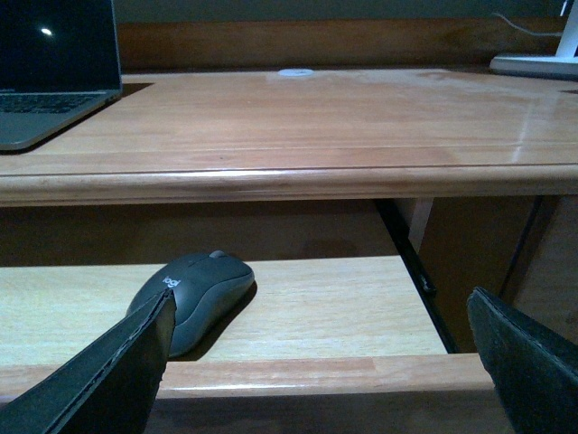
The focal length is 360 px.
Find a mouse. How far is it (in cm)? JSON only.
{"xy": [194, 289], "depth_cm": 21.9}
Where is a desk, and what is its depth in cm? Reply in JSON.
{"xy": [316, 108], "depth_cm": 43.1}
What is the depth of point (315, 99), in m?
0.48
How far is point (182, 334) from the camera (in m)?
0.21
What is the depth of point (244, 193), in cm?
26.8
